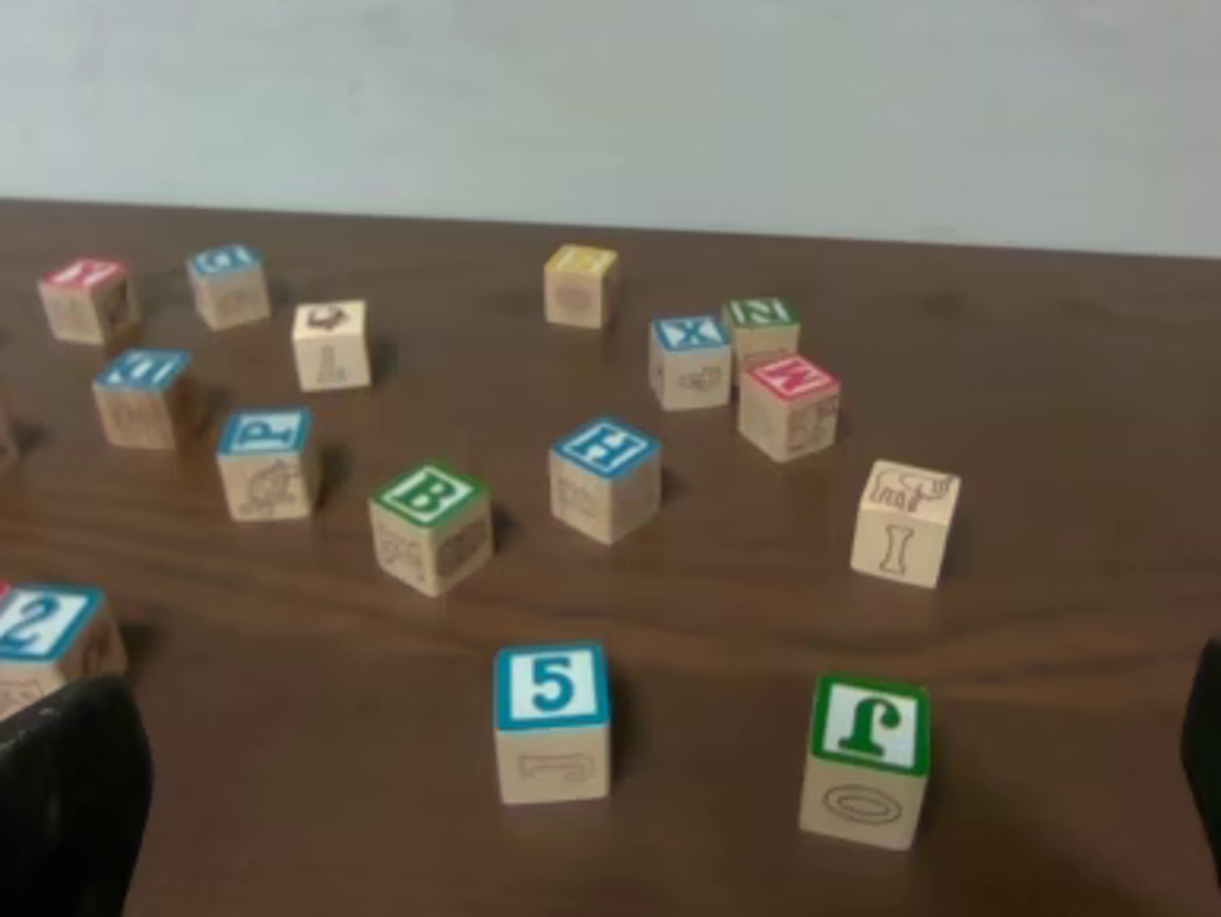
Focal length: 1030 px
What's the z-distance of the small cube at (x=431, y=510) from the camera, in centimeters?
I'd say 33.9 centimeters.
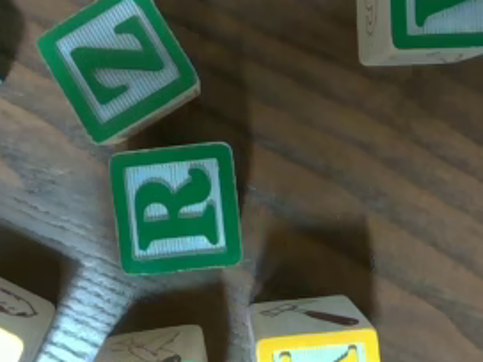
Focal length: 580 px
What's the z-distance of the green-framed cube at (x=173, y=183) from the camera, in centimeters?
I'd say 13.8 centimeters.
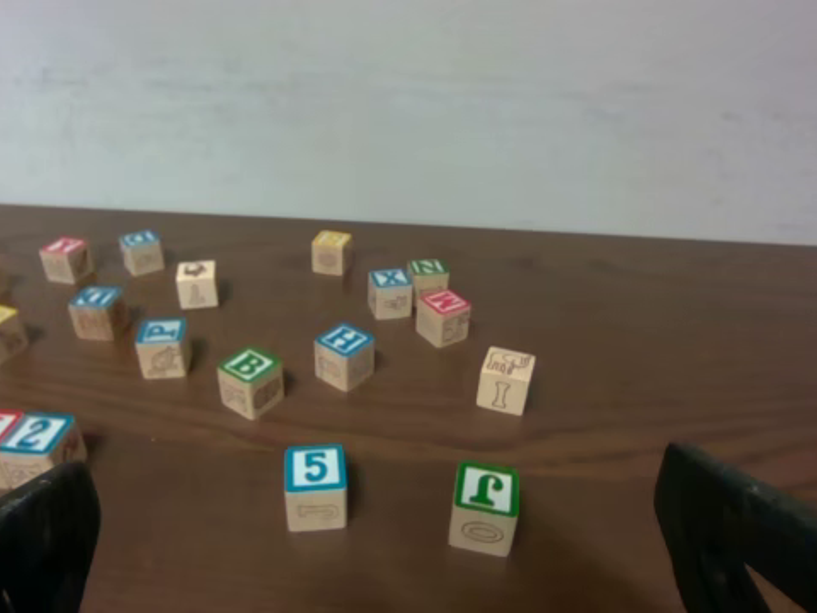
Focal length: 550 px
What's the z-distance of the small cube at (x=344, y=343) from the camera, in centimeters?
I'd say 36.7 centimeters.
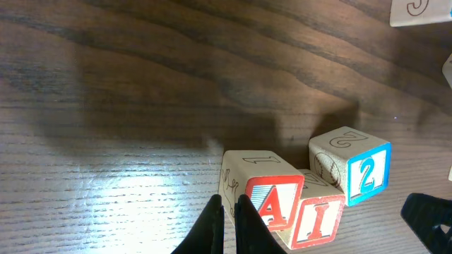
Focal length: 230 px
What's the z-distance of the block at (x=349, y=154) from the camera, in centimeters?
I'd say 11.3 centimeters.
